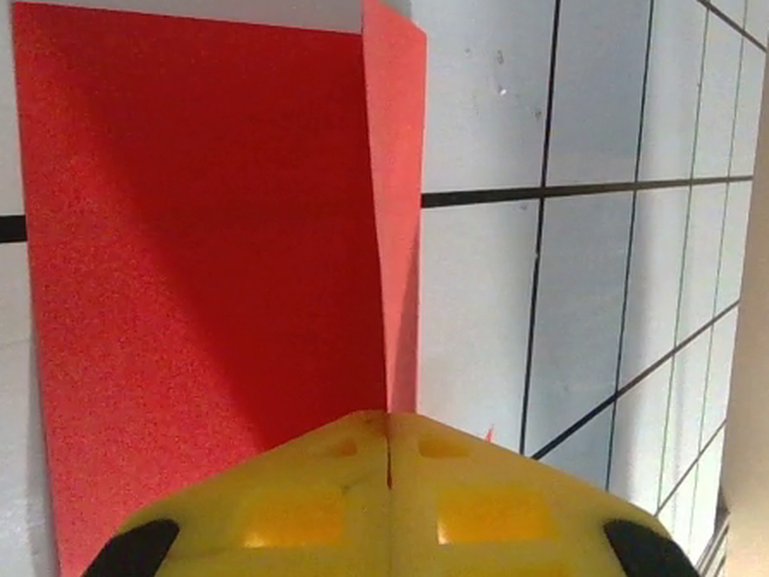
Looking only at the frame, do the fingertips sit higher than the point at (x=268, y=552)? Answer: Yes.
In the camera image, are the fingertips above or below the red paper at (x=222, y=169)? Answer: In the camera image, the fingertips are below the red paper at (x=222, y=169).
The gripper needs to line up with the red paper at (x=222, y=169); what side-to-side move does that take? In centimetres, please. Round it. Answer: I need to move sideways to line up with the red paper at (x=222, y=169), and the move is 3 cm left.
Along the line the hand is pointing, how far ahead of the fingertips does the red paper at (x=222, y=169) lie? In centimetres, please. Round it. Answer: Only counting the approach direction, the red paper at (x=222, y=169) is forward of the fingertip plane by 5 cm.
